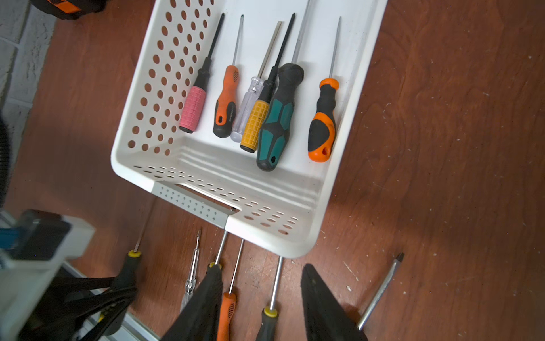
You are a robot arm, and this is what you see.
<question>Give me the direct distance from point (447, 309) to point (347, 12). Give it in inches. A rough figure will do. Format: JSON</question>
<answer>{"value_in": 11}</answer>
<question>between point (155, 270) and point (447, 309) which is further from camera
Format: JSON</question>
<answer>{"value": "point (155, 270)"}</answer>
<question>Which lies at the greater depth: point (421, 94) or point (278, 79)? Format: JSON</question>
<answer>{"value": "point (278, 79)"}</answer>
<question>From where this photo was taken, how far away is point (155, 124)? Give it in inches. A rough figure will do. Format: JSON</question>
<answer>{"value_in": 9}</answer>
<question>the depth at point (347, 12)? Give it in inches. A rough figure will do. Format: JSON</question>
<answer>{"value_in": 8}</answer>
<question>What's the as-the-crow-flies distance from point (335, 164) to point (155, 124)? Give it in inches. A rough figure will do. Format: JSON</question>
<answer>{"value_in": 8}</answer>
